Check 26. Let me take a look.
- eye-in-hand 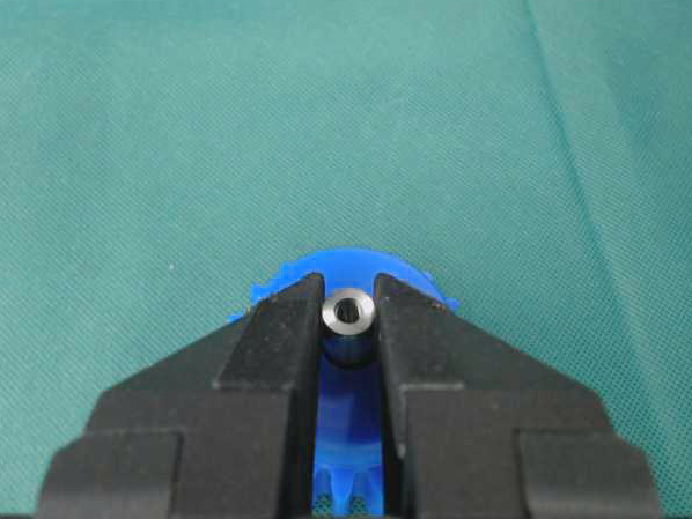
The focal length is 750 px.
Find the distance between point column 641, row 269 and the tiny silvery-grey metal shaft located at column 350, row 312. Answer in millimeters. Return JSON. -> {"estimate_mm": 122}
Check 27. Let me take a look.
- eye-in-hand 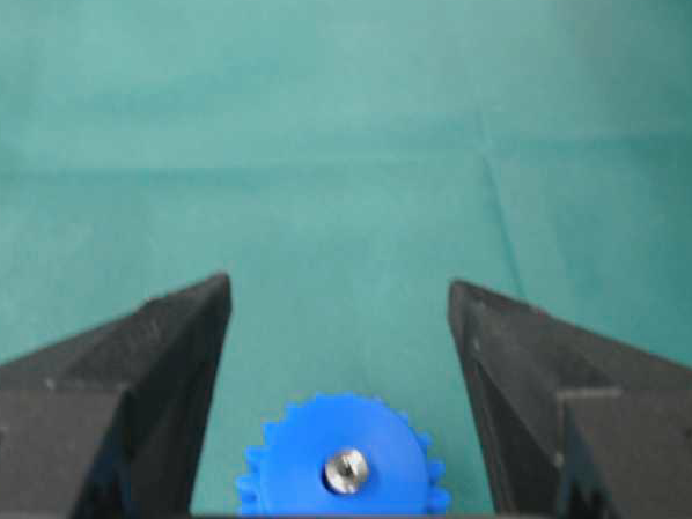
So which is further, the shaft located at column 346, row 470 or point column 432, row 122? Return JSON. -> {"estimate": "point column 432, row 122"}
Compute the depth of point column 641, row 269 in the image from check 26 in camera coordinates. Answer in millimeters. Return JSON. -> {"estimate_mm": 228}
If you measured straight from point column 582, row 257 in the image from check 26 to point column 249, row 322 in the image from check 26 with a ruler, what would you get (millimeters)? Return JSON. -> {"estimate_mm": 141}
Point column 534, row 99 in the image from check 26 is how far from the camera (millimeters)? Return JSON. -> {"estimate_mm": 259}
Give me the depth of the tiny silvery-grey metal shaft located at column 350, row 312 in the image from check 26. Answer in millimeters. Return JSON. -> {"estimate_mm": 146}
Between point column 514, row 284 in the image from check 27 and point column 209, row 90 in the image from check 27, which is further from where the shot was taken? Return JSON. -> {"estimate": "point column 209, row 90 in the image from check 27"}
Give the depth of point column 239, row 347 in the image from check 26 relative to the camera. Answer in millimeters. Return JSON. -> {"estimate_mm": 109}
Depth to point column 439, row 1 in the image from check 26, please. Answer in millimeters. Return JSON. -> {"estimate_mm": 280}
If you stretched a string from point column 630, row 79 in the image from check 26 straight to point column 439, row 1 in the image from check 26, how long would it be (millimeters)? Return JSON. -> {"estimate_mm": 75}
